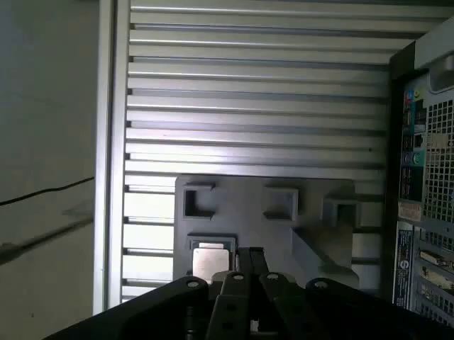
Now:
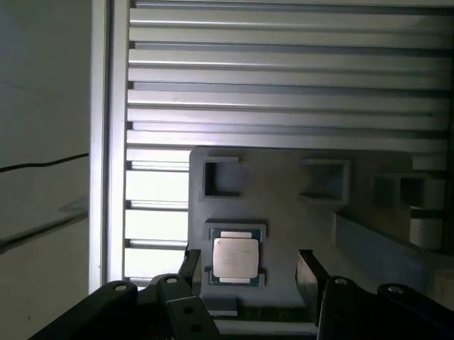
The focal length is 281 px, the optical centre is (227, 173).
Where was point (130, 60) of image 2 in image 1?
[128, 104]
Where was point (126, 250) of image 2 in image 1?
[124, 257]
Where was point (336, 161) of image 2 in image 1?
[288, 190]
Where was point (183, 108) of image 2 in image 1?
[171, 143]
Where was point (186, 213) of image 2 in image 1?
[172, 227]
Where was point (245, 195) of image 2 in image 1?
[219, 214]
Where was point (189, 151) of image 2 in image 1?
[174, 178]
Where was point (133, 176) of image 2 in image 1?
[130, 197]
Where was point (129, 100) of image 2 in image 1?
[127, 136]
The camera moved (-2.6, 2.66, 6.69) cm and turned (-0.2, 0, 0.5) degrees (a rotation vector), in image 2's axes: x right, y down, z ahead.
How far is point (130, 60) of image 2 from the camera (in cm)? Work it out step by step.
Match in image 1: (128, 104)
Lens distortion: small
Corrected for the turn = (128, 104) rotated by (0.2, 0, -0.5) degrees = (127, 104)
Parallax in y = 104 − 60 = 44 px
Pixels from centre = 104 − 173 = -69 px
Depth = (focal length × move down − pixels from centre × move ahead) ÷ parallax = (281 × 2.66 − (-69) × 6.69) ÷ 44 = (747.46 − (-461.61)) ÷ 44 = 1209.07 ÷ 44 = 27.5 cm
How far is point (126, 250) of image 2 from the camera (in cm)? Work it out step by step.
Match in image 1: (124, 257)
Lens distortion: small
Corrected for the turn = (124, 257) rotated by (0.2, 0, -0.5) degrees = (125, 257)
Parallax in y = 257 − 250 = 7 px, too small to triangulate
Depth ≈ 28.4 cm
